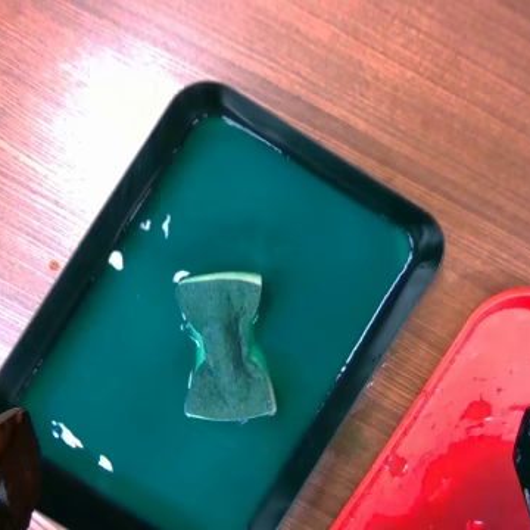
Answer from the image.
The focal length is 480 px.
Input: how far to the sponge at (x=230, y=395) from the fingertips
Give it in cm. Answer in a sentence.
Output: Right now, the sponge at (x=230, y=395) is 20.7cm from the gripper tips.
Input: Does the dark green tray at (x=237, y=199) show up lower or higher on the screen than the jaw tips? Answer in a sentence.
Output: The dark green tray at (x=237, y=199) is higher in the photo.
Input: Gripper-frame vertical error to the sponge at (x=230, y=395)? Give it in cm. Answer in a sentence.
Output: The gripper's vertical error to the sponge at (x=230, y=395), expressed in its own frame, is 12.9cm down.
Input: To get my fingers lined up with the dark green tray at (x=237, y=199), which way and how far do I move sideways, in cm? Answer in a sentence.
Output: The lateral move that lines the hand up with the dark green tray at (x=237, y=199) is 2.8cm to the left.
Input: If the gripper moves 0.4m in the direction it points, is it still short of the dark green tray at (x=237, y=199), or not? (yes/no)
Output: No.
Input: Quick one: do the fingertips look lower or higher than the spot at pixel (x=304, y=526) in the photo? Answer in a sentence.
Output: The fingertips are higher in the photo.
